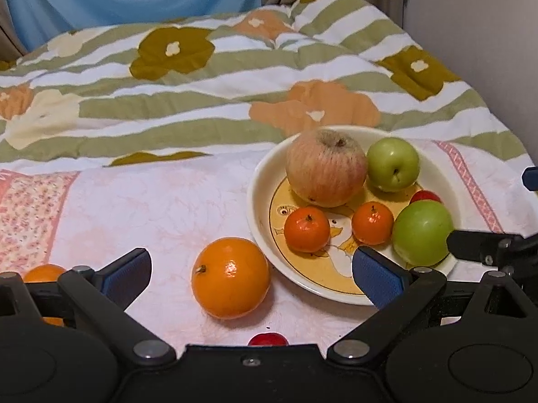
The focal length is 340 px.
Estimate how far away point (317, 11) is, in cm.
104.6
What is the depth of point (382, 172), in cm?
29.5
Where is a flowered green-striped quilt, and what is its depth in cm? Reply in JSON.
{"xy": [167, 96], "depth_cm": 78.8}
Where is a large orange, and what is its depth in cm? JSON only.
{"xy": [231, 284], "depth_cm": 22.2}
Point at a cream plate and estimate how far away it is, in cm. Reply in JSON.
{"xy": [262, 187], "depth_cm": 31.2}
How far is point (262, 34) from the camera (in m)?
1.01
